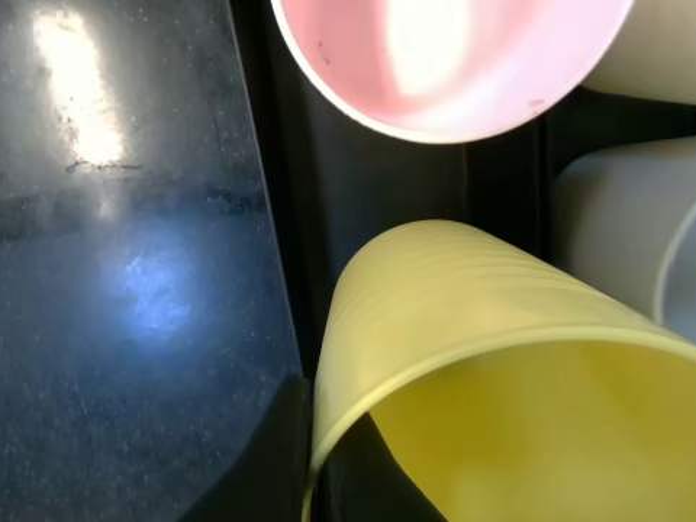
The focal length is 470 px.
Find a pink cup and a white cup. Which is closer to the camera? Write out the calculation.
Pink cup: pixel (440, 70), depth ≈ 17.3 cm
White cup: pixel (659, 202), depth ≈ 12.1 cm
Comparison: 12.1 < 17.3
Closer to the camera: white cup
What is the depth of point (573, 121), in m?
0.17
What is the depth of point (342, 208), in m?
0.19
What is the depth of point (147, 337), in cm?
20.2
